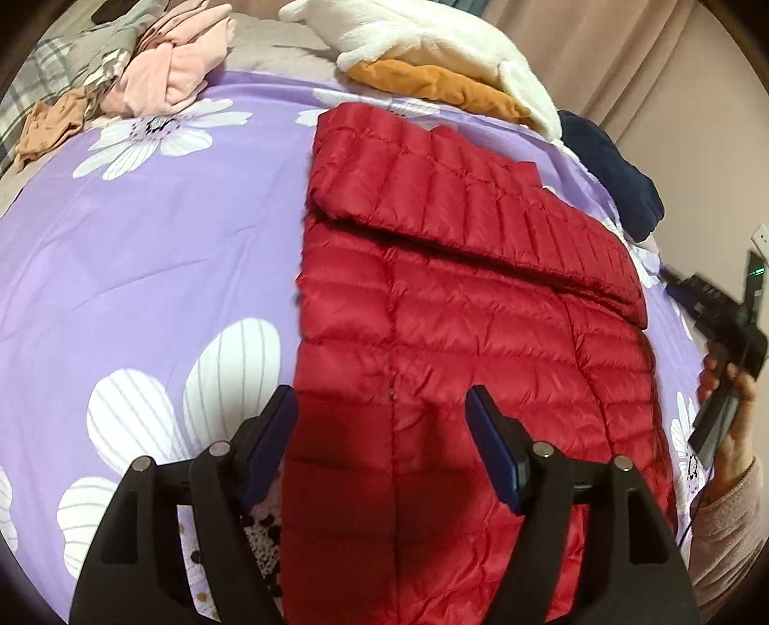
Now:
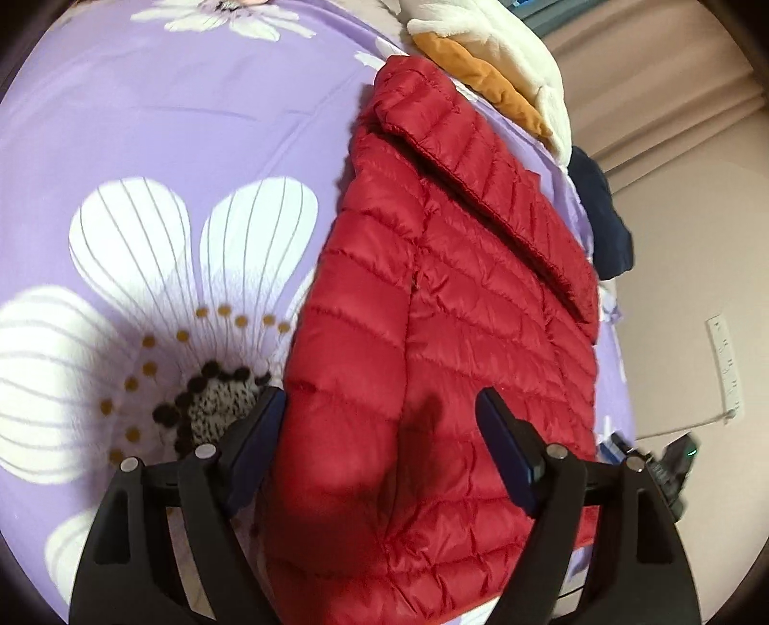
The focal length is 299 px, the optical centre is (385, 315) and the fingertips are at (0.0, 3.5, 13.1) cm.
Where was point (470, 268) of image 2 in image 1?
[460, 341]
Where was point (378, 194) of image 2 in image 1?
[330, 310]
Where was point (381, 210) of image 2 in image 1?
[336, 328]
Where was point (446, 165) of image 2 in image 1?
[409, 228]
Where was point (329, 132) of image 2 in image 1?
[279, 237]
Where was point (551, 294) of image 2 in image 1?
[577, 306]
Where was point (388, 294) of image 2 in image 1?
[362, 419]
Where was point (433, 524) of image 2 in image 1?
[444, 614]
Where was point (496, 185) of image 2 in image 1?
[476, 218]
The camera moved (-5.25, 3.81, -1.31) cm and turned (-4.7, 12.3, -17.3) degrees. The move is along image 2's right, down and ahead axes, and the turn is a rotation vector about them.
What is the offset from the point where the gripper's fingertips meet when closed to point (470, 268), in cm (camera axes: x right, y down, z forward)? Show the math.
Same point in image 1: (460, 341)
Lens distortion: small
Without the rotation = (460, 341) rotated by (4.7, -12.3, 17.3) degrees = (388, 327)
Shift in x = 388 - 470 = -82 px
Pixels from centre = 388 - 385 = 3 px
Depth = (focal length * move right - pixels from centre * move ahead) / shift = (299 * (-5.25) - 3 * (-1.31)) / (-82) = (-1569.75 - (-3.93)) / (-82) = -1565.82 / (-82) = 19.1 cm
Right of the camera ~ 5.6 cm
Down from the camera ~ -3.1 cm
From the fingertips = (right, down, depth) - fingertips = (5.6, -3.1, 19.1) - (0.0, 3.5, 13.1) = (5.6, -6.6, 6.0) cm
Would closing now pinch that exact spot? no
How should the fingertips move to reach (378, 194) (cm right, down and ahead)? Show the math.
Same point in image 1: (330, 310)
Lens distortion: small
Without the rotation = (330, 310) rotated by (4.7, -12.3, 17.3) degrees = (268, 257)
Shift in x = 268 - 378 = -110 px
Pixels from centre = 268 - 385 = -117 px
Depth = (focal length * move right - pixels from centre * move ahead) / shift = (299 * (-5.25) - (-117) * (-1.31)) / (-110) = (-1569.75 - 153.27) / (-110) = -1723.02 / (-110) = 15.7 cm
Right of the camera ~ -0.4 cm
Down from the camera ~ -6.7 cm
From the fingertips = (right, down, depth) - fingertips = (-0.4, -6.7, 15.7) - (0.0, 3.5, 13.1) = (-0.4, -10.2, 2.6) cm
Would closing now pinch that exact spot? no
